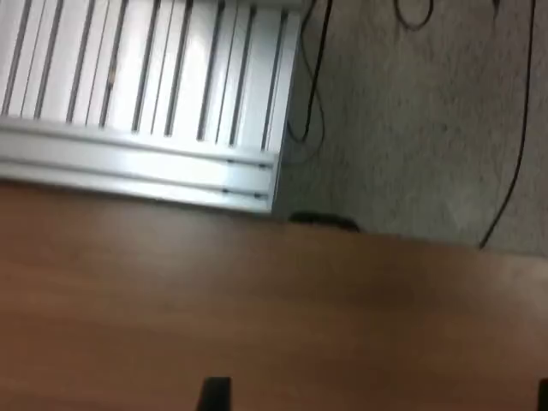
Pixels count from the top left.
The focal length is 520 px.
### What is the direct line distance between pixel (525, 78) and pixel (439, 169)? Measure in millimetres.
306

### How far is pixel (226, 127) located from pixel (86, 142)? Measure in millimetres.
127

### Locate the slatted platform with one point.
(145, 95)

